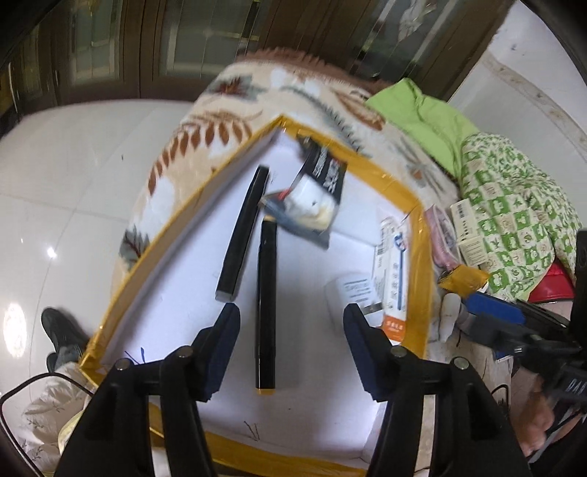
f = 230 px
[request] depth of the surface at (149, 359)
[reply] ~123 mm
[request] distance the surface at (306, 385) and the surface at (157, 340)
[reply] ~117 mm
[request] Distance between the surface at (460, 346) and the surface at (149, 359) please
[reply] ~364 mm
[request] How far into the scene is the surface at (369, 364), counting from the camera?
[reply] ~74 mm
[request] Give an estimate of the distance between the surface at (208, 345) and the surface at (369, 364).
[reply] ~63 mm
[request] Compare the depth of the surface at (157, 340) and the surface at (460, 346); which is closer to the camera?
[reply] The surface at (157, 340)
